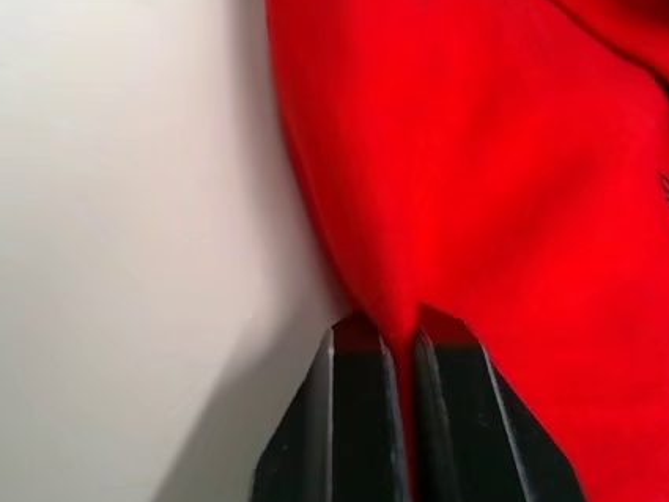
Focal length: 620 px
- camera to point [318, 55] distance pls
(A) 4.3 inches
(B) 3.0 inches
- A
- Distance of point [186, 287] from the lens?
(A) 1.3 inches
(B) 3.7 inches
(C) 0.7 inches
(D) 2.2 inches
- B
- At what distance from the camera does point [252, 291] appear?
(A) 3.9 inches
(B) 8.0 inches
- A
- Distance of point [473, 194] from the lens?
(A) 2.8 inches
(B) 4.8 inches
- B
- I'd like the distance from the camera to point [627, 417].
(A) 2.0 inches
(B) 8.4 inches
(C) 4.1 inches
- C
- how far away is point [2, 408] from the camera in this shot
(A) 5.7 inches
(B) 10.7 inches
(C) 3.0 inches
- C
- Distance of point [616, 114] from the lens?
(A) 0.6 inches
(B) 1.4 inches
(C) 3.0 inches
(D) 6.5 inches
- D
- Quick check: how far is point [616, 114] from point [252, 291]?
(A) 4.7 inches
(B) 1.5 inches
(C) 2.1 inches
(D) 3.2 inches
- A
